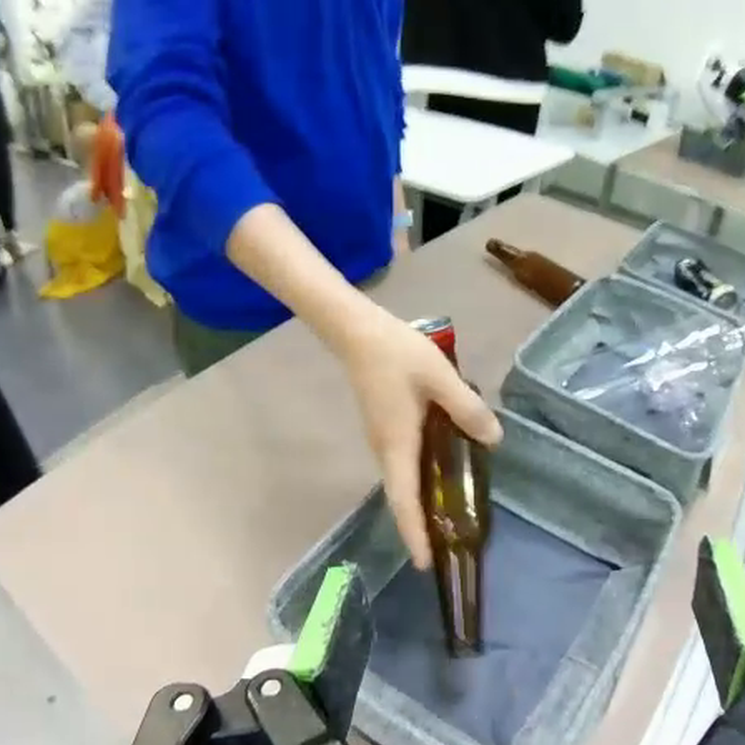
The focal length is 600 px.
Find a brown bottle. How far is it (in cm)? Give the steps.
Location: (459, 514)
Endpoints: (451, 423), (464, 654)
Size in pixels = √((464 - 451)² + (654 - 423)²) = 231 px
Physical size ≈ 15.3 cm
Distance = focal length · physical size / size in pixels = 600 · 15.3 / 231 = 39.7 cm
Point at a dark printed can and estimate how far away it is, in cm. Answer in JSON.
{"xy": [712, 283], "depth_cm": 90.8}
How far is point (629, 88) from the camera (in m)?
2.090
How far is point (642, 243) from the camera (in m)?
0.928
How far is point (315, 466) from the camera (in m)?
0.587
